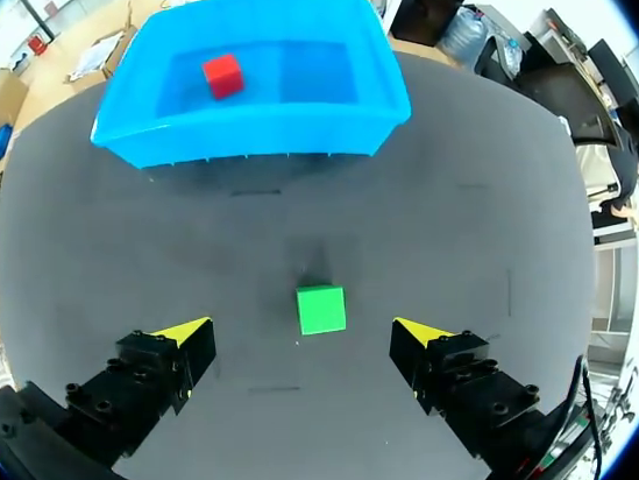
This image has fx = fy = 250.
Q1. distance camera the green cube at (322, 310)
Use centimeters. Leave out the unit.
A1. 15

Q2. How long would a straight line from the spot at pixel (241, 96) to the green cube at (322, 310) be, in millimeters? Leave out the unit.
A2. 195

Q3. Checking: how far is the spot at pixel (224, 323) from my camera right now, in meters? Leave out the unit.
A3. 0.17

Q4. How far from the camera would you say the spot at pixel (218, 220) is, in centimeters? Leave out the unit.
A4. 18

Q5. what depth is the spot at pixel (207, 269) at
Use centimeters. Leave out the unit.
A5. 17

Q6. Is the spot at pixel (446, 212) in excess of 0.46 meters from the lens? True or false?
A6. false

